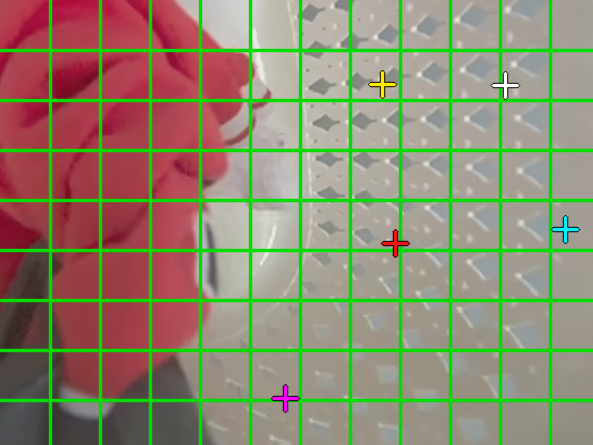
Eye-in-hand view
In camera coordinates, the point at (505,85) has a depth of 20 centimetres.
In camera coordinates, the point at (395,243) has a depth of 24 centimetres.
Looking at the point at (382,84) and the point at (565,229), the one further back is the point at (382,84).
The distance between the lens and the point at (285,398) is 23 centimetres.
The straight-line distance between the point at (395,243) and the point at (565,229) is 6 centimetres.
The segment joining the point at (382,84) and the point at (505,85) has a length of 4 centimetres.
